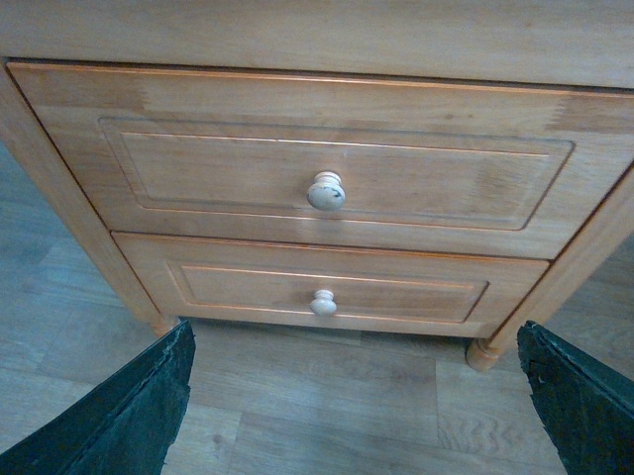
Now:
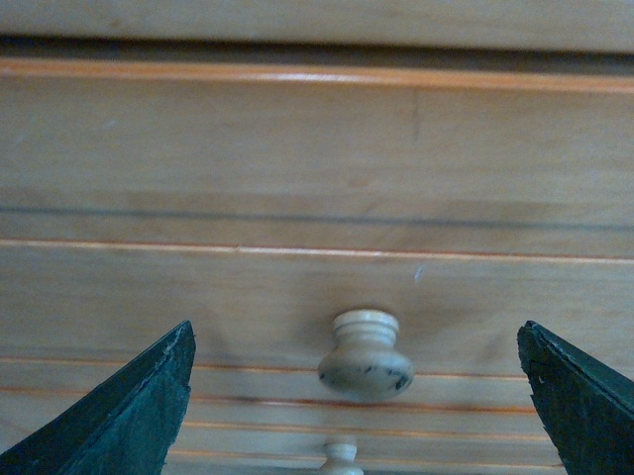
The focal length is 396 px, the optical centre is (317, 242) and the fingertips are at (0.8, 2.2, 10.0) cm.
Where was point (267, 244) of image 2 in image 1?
[288, 138]
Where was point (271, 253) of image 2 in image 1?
[289, 142]
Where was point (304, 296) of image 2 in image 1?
[302, 164]
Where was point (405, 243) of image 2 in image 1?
[339, 138]
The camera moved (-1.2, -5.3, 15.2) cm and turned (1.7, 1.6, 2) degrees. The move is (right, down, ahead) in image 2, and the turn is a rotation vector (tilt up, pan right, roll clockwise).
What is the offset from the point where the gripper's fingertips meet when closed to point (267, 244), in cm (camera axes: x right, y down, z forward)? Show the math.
In image 1: (288, 138)
Lens distortion: small
Corrected for the turn = (288, 138) rotated by (-1.7, -1.6, -2) degrees = (274, 151)
Shift in y = 151 − 244 = -93 px
Pixels from centre = 151 − 242 = -91 px
Depth = (focal length × move down − pixels from centre × move ahead) / shift = (396 × (-5.3) − (-91) × 15.2) / (-93) = (-2098.8 − (-1383.2)) / (-93) = -715.6 / (-93) = 7.7 cm
Right of the camera = (x − centre x) × depth / focal length = (267 − 317) × 7.7 / 396 = -1.0 cm
Down from the camera = (y − centre y) × depth / focal length = (244 − 242) × 7.7 / 396 = 0.0 cm
Offset = (right, down, depth) − fingertips = (-1.0, 0.0, 7.7) − (0.8, 2.2, 10.0) = (-1.8, -2.2, -2.3) cm
Between the fingers? no
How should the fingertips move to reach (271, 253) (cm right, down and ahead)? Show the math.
In image 1: (289, 142)
Lens distortion: small
Corrected for the turn = (289, 142) rotated by (-1.7, -1.6, -2) degrees = (275, 155)
Shift in y = 155 − 253 = -98 px
Pixels from centre = 155 − 242 = -87 px
Depth = (focal length × move down − pixels from centre × move ahead) / shift = (396 × (-5.3) − (-87) × 15.2) / (-98) = (-2098.8 − (-1322.4)) / (-98) = -776.4 / (-98) = 7.9 cm
Right of the camera = (x − centre x) × depth / focal length = (271 − 317) × 7.9 / 396 = -0.9 cm
Down from the camera = (y − centre y) × depth / focal length = (253 − 242) × 7.9 / 396 = 0.2 cm
Offset = (right, down, depth) − fingertips = (-0.9, 0.2, 7.9) − (0.8, 2.2, 10.0) = (-1.7, -2.0, -2.1) cm
Between the fingers? no
